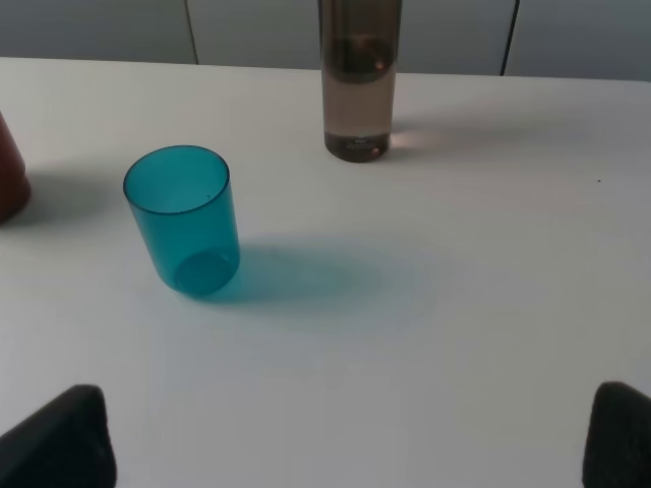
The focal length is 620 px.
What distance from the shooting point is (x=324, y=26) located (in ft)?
1.609

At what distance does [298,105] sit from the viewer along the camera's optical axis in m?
0.631

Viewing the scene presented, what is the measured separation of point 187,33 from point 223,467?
24.30 inches

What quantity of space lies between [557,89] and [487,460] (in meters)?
0.429

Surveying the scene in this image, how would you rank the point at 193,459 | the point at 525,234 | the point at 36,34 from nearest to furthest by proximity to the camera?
the point at 193,459 → the point at 525,234 → the point at 36,34

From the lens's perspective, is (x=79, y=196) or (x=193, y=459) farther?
(x=79, y=196)

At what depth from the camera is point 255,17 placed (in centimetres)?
79.7

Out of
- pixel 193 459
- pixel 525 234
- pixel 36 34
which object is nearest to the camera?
pixel 193 459

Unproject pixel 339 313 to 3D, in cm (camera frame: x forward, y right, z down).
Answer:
(45.6, 0.8, 5.1)

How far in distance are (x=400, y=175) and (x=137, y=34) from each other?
467 millimetres

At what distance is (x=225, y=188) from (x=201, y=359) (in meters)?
0.120

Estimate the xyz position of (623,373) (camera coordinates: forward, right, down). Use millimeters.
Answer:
(428, 202, 88)

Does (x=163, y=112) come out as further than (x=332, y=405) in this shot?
Yes

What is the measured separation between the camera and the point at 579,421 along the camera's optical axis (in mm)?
404

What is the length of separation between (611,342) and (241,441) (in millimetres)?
267

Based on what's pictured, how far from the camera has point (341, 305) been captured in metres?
0.461

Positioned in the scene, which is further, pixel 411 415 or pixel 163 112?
pixel 163 112

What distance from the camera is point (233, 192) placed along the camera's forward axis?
54.3 cm

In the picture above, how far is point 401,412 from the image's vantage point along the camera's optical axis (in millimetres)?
405

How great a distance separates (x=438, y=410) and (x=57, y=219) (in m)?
0.342

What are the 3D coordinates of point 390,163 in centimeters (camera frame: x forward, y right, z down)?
(57.5, 5.8, -7.6)

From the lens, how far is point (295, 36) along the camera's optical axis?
812 mm

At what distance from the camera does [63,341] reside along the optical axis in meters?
0.437
